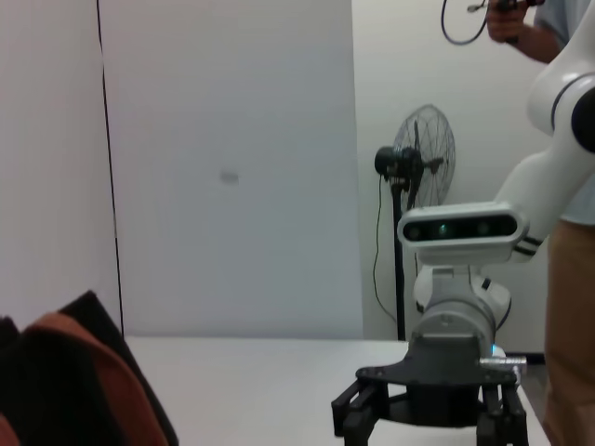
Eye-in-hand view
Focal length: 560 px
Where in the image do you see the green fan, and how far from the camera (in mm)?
No green fan in view
